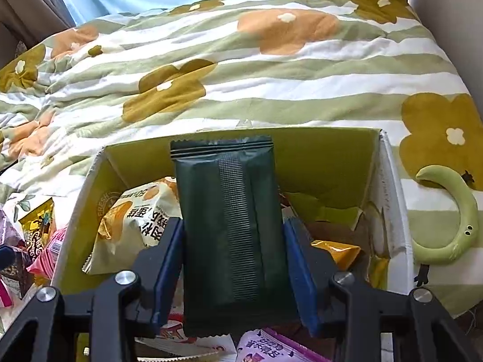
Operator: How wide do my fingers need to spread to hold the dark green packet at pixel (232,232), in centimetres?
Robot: 4.0 centimetres
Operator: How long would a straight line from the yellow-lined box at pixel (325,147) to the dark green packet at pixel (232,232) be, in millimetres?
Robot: 119 millimetres
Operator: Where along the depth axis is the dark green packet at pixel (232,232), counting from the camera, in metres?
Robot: 0.108 metres
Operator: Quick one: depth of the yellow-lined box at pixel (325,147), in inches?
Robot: 7.7 inches
